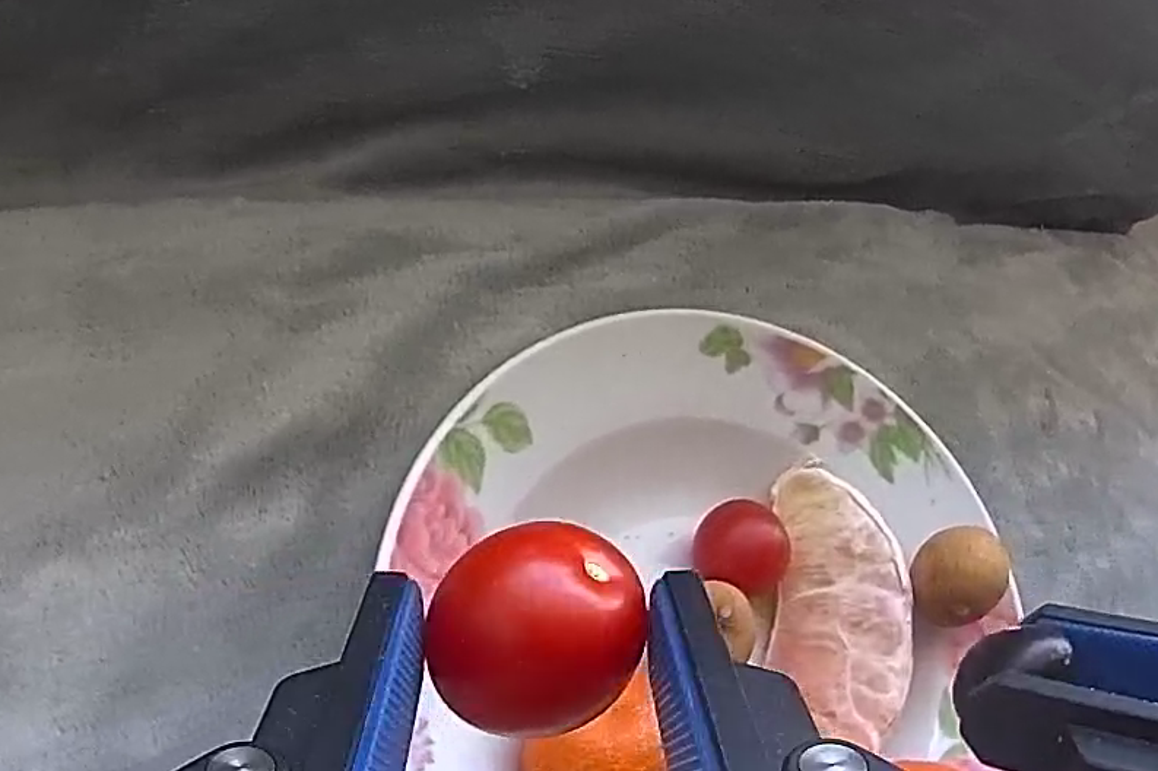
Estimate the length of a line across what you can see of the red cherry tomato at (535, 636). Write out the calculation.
True span ≈ 2.9 cm
Edges: (535, 523), (535, 735)
Span in the image = 735 − 523 = 212 px
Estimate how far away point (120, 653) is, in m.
0.176
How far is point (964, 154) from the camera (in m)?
0.322
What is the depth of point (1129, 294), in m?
0.364
